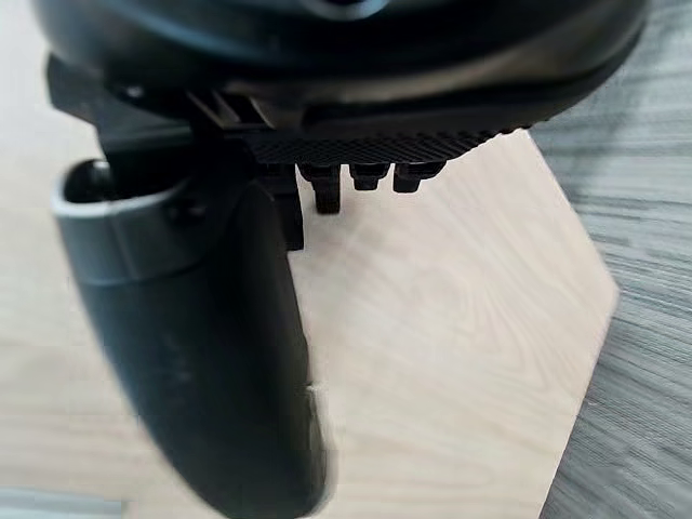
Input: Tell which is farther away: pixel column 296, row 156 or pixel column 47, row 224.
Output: pixel column 47, row 224
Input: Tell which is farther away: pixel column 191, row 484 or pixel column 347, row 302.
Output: pixel column 347, row 302
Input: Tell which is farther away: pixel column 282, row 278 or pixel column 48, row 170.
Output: pixel column 48, row 170
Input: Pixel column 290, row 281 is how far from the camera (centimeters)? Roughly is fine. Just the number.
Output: 7
